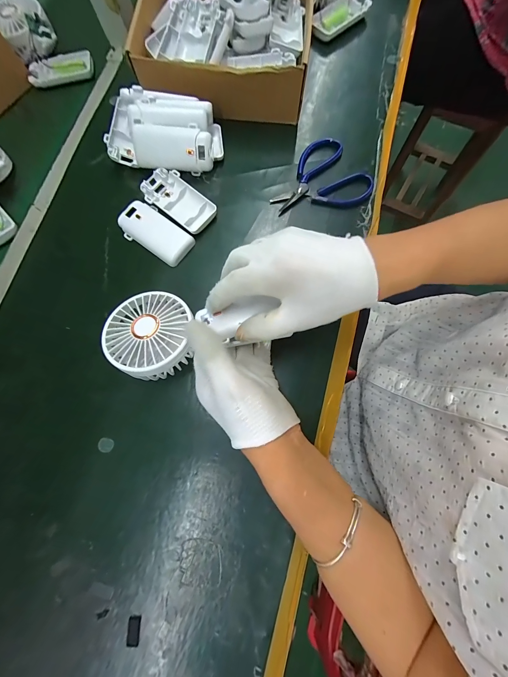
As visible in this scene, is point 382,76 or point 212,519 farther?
point 382,76

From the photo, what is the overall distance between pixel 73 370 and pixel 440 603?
1.237ft

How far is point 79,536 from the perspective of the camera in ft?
0.907

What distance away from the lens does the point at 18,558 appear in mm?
276

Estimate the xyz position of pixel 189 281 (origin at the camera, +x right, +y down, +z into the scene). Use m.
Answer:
(-0.076, -0.068, 0.326)

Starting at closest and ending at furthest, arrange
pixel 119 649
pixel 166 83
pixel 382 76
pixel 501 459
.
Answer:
pixel 501 459 < pixel 119 649 < pixel 166 83 < pixel 382 76

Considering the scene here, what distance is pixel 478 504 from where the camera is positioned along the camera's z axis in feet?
0.566

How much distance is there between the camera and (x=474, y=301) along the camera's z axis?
0.341 m

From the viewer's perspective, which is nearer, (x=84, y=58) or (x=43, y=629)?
(x=43, y=629)

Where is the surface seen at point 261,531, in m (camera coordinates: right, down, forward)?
(0.008, 0.190, 0.273)

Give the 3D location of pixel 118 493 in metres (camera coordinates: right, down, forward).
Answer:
(-0.138, 0.158, 0.283)

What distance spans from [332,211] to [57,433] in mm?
410

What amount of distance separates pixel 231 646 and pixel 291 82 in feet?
1.931

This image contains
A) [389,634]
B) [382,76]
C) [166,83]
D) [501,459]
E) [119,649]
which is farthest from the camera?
[382,76]

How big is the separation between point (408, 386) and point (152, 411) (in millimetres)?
292

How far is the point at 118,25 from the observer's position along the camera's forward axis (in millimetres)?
385

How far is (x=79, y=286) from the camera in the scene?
0.329 m

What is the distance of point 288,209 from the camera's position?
34.5 cm

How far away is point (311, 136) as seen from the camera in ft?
1.232

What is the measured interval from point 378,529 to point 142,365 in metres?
0.266

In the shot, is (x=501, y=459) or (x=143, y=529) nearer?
(x=501, y=459)

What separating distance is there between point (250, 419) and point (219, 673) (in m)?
0.238

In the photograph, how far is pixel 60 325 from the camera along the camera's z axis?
31.8cm
